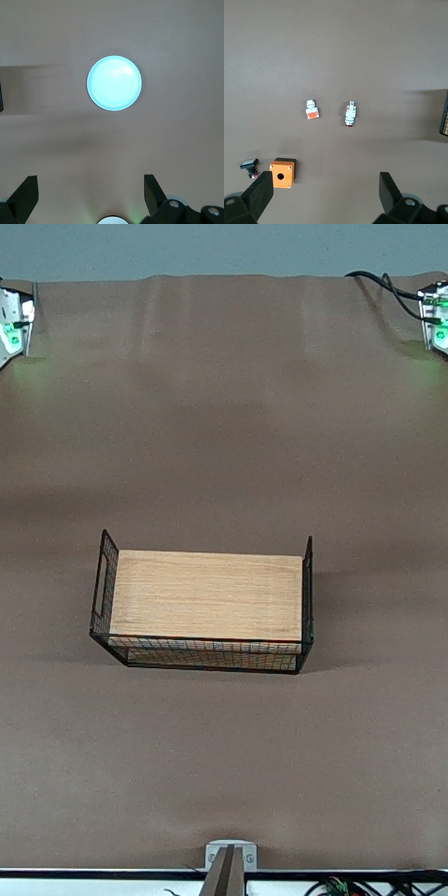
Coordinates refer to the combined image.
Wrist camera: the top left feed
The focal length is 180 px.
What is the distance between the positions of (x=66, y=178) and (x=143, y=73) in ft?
1.577

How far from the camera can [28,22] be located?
0.592m

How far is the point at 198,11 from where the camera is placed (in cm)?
60.0

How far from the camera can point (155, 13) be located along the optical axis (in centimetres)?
59.8

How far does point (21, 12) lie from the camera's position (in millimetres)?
587

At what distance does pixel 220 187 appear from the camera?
69.9 cm

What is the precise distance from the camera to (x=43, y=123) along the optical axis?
0.646m

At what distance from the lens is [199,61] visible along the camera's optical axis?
2.050 feet

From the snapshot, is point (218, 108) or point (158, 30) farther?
point (218, 108)

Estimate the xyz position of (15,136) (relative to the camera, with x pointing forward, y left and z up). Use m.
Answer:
(0.651, 0.359, -0.093)

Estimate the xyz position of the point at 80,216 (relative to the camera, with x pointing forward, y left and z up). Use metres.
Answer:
(0.706, 0.124, -0.415)

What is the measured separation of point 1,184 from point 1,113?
0.283 metres

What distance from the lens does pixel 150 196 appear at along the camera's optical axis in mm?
127

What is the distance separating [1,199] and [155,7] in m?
0.906

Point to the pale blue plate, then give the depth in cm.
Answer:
[114,83], 62.7 cm

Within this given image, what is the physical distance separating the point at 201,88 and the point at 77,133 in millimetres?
467

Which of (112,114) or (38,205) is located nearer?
(112,114)
